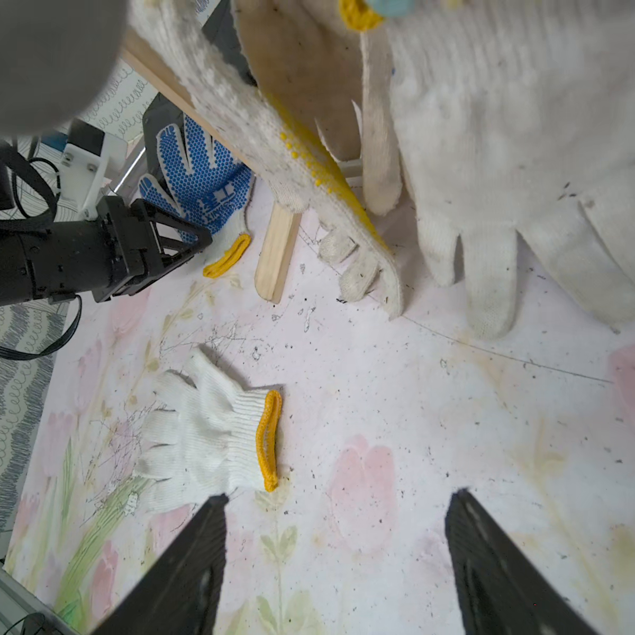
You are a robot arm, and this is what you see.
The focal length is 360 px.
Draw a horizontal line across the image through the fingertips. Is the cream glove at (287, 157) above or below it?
above
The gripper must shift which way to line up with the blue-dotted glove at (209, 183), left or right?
left
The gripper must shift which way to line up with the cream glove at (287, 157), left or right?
left
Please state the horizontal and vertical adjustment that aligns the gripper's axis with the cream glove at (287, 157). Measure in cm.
2.2 cm left; 7.4 cm up
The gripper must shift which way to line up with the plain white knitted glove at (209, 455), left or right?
left
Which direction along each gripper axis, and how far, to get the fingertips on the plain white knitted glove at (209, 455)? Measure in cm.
11.2 cm left; 15.9 cm down; 16.4 cm forward
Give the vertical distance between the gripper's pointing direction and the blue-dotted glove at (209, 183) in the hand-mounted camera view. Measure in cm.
2.9 cm up
